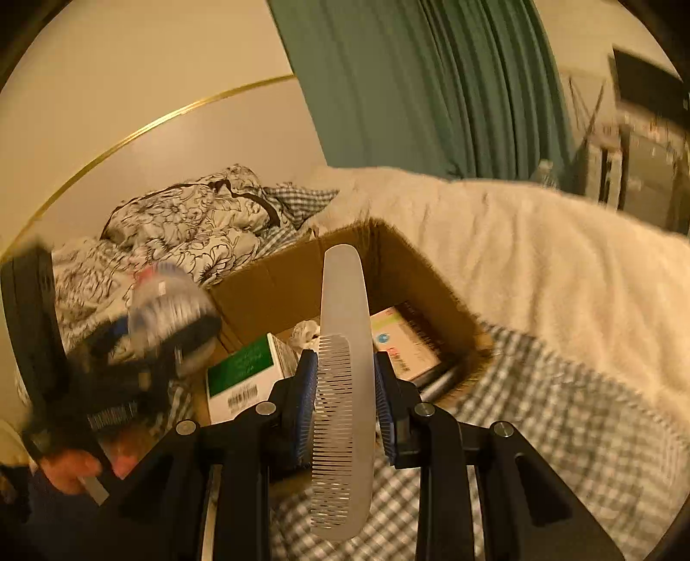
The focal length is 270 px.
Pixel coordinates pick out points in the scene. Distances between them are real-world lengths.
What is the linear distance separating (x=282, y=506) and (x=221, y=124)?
104.7 cm

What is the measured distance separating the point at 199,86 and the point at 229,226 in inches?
25.10

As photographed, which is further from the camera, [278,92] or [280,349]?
[278,92]

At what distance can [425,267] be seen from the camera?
0.886 feet

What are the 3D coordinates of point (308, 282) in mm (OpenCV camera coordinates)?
(-50, -10, 357)

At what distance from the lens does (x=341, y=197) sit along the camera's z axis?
77.5 cm

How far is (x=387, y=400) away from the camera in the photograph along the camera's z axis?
8.8 cm

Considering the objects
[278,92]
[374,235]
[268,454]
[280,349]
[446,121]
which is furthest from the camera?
[446,121]

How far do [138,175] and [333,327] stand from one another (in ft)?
2.96

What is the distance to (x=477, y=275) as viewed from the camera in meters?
0.41

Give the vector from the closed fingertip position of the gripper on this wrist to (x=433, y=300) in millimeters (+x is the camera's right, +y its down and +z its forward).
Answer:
(93, -24, 144)

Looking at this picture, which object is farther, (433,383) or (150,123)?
(150,123)

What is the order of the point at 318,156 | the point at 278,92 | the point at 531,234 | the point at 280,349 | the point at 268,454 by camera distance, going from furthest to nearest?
the point at 318,156, the point at 278,92, the point at 531,234, the point at 280,349, the point at 268,454

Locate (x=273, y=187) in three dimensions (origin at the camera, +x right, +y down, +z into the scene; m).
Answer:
(-0.203, -0.287, 0.695)

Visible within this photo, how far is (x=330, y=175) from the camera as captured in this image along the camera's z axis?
937mm

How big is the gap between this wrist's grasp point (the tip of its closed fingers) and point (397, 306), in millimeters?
218

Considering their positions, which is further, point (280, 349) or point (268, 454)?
point (280, 349)

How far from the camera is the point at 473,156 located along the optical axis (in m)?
1.96

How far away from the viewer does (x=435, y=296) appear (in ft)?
0.88

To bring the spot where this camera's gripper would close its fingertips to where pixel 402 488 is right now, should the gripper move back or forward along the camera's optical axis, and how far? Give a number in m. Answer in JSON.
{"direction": "forward", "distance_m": 0.093}

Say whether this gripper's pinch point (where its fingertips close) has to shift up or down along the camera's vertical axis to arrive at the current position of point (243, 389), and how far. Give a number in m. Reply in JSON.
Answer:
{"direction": "down", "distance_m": 0.049}

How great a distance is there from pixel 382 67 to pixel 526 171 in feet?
4.78

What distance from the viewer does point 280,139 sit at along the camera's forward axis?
90.3cm

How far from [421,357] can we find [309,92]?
1.15 m

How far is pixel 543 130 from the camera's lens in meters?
1.33

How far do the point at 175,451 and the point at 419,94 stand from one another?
1949 mm

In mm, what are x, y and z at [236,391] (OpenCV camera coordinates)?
(-95, 89, 206)
